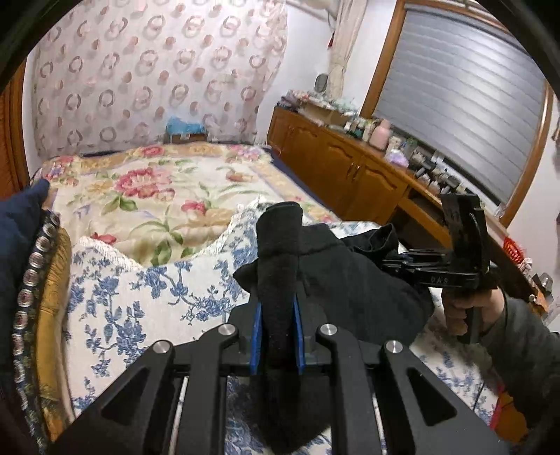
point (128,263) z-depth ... 45 cm
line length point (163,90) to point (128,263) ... 153 cm
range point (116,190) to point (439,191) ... 167 cm
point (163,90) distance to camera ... 124 cm
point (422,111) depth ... 119 cm
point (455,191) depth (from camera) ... 94 cm
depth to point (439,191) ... 103 cm
